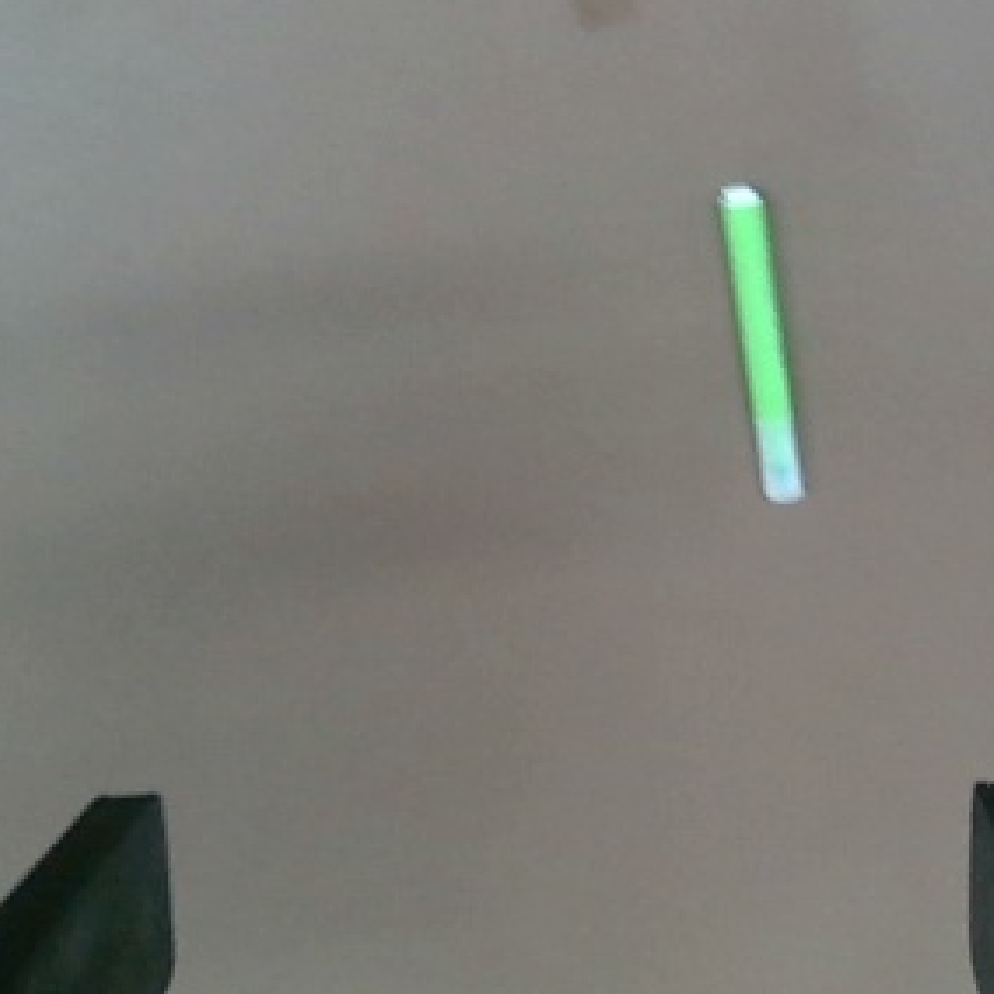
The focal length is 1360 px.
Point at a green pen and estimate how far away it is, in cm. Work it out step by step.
Location: (761, 344)
Opposite edges: (739, 183), (786, 501)
Size in pixels = √((786 - 739)² + (501 - 183)²) = 321 px
Actual size ≈ 13.8 cm
Distance from the camera = focal length · actual size / size in pixels = 1360 · 13.8 / 321 = 58.5 cm
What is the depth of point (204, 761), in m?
0.62
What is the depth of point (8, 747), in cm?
63.0
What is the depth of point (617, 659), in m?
0.60
